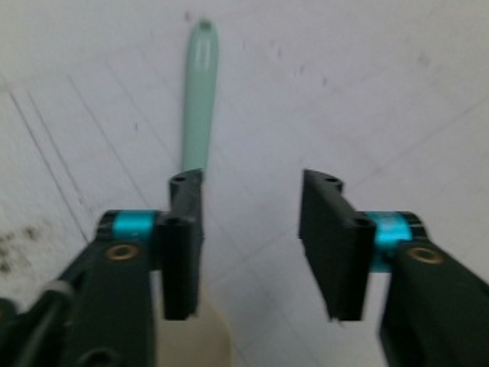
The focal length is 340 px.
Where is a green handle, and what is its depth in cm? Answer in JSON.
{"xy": [202, 40], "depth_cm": 19.1}
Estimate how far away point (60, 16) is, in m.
0.19
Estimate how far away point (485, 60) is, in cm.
21.7
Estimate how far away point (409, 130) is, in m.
0.17
